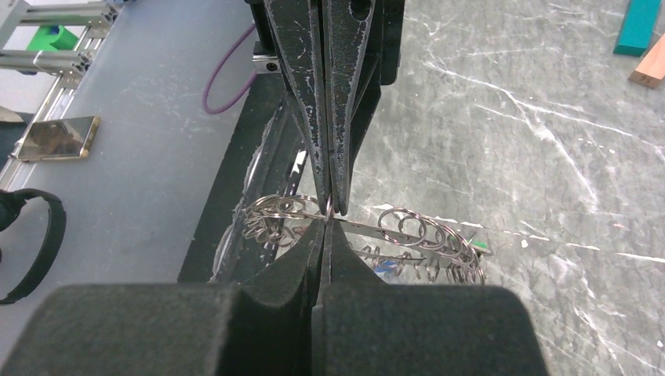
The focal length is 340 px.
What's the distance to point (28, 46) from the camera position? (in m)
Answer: About 0.703 m
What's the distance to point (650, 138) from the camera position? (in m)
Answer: About 0.328 m
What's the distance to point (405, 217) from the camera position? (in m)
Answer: About 0.367 m
